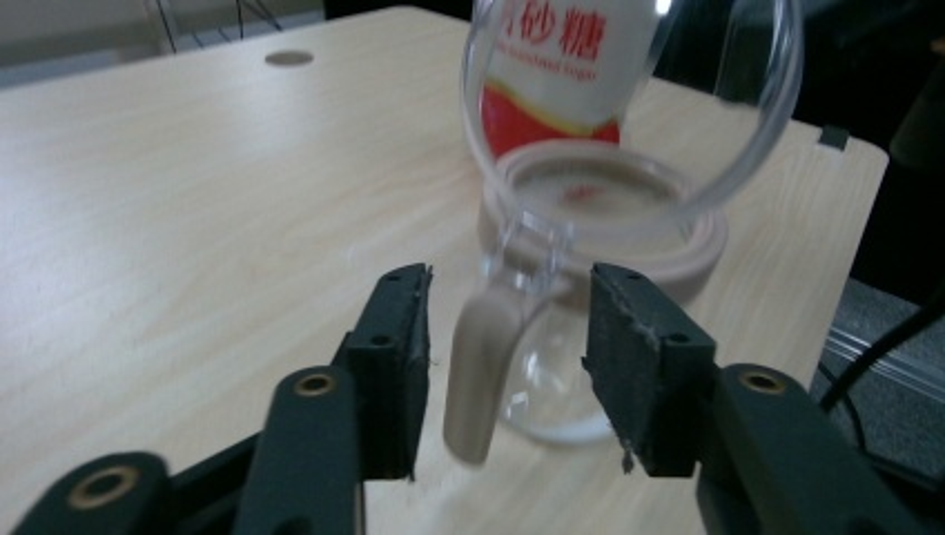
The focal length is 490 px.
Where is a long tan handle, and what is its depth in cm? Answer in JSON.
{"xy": [493, 317], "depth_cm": 12.6}
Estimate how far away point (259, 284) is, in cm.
24.7
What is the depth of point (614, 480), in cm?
18.5
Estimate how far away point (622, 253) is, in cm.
14.0
